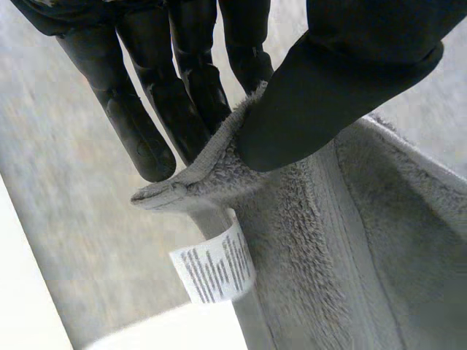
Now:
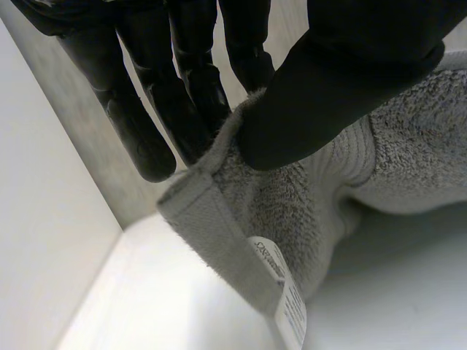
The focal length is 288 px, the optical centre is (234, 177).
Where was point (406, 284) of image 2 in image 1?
out of view
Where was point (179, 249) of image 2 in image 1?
out of view
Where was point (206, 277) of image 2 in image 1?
out of view
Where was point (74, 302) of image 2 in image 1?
out of view
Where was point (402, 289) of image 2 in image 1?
out of view
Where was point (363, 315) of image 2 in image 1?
out of view
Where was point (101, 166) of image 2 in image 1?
[62, 279]
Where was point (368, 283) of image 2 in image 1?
out of view
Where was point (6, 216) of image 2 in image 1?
out of view
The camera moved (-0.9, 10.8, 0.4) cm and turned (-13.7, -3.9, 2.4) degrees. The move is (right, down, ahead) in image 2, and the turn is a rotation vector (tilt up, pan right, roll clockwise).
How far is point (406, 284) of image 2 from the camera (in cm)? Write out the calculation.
Same point in image 1: out of view, so can't triangulate
Depth by eye ~ 26.0 cm
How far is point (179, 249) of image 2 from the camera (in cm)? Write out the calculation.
Same point in image 1: out of view, so can't triangulate
Depth by eye ~ 51.1 cm
